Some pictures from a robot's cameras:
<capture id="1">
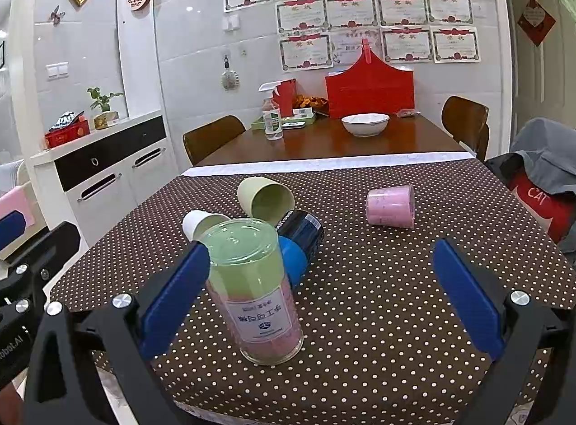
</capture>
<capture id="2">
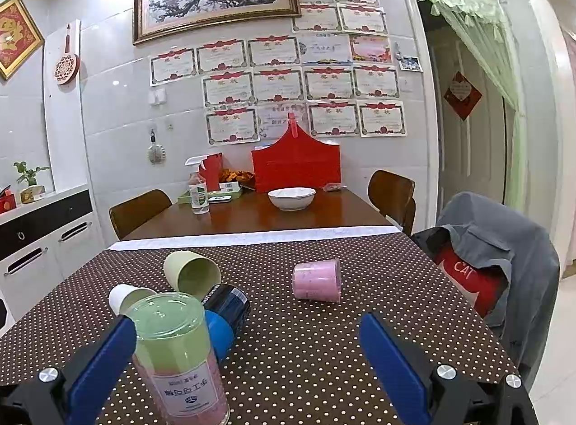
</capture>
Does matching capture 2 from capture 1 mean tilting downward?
No
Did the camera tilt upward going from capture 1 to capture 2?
Yes
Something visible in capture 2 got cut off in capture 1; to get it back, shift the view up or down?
Up
